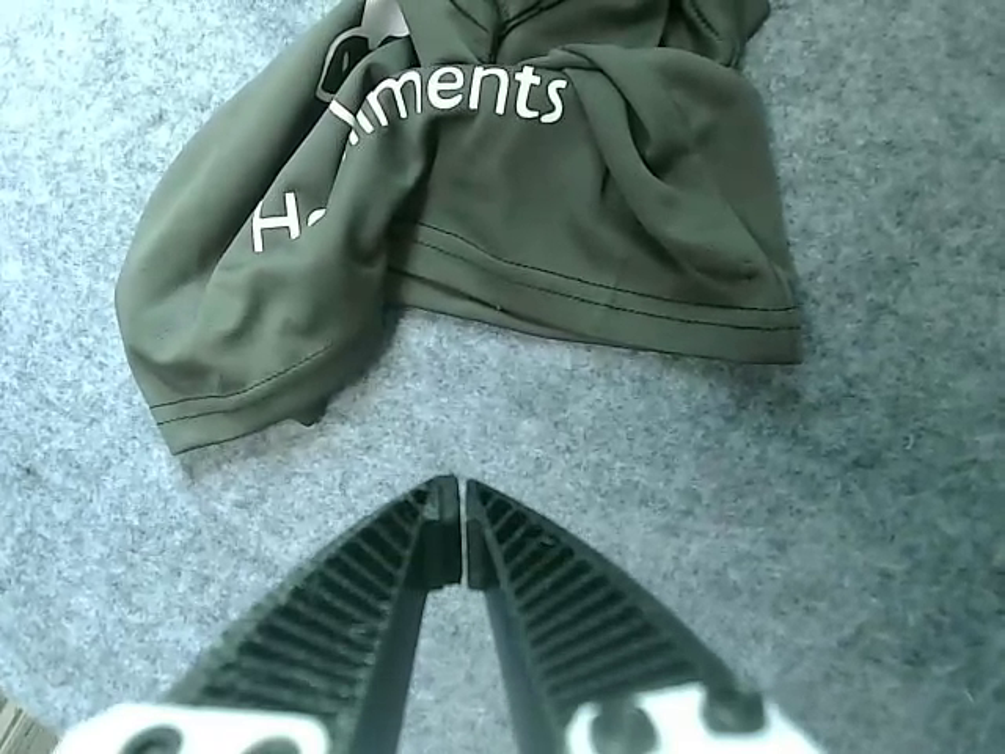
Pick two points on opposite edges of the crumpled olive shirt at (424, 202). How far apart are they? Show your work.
Real span: about 22.2 cm
Endpoints: (131, 246), (770, 151)
Span in the image = sqrt((770 - 131)^2 + (246 - 151)^2) = 646 px
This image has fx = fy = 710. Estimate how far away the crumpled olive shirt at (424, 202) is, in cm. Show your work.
Depth = focal length * real span / span in the image = 710 * 22.2 / 646 = 24.4 cm
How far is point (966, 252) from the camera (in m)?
0.23
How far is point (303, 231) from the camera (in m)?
0.23
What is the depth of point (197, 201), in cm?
24.5
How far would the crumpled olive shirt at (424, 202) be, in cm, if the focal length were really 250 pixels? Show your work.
Depth = focal length * real span / span in the image = 250 * 22.2 / 646 = 8.6 cm
